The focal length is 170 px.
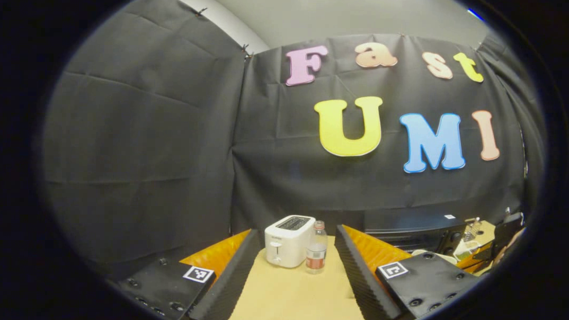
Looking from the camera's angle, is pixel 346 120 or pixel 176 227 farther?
pixel 346 120

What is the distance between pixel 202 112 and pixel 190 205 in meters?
0.537

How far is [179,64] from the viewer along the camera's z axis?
63.5 centimetres

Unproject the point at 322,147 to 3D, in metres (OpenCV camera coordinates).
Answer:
(0.187, -0.071, 0.809)

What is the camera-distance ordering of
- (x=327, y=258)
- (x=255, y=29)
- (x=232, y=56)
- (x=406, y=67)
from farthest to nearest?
(x=255, y=29), (x=232, y=56), (x=406, y=67), (x=327, y=258)

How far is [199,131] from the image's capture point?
0.777m

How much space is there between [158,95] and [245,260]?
82.6 centimetres

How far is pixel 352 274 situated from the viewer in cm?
8.1

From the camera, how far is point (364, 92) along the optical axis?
0.763 meters

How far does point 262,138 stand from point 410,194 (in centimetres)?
85.0

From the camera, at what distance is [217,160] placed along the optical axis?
86.3 cm

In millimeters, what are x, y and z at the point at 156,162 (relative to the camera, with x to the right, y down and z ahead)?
(-538, 17, 564)

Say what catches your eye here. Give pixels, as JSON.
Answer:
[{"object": "wooden table", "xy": [291, 304]}]

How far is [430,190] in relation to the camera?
1.872 ft

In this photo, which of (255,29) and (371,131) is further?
(255,29)

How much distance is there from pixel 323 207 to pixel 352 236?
69.7 cm

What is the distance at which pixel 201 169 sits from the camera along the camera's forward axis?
76.7 centimetres

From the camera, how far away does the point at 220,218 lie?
81.3 centimetres
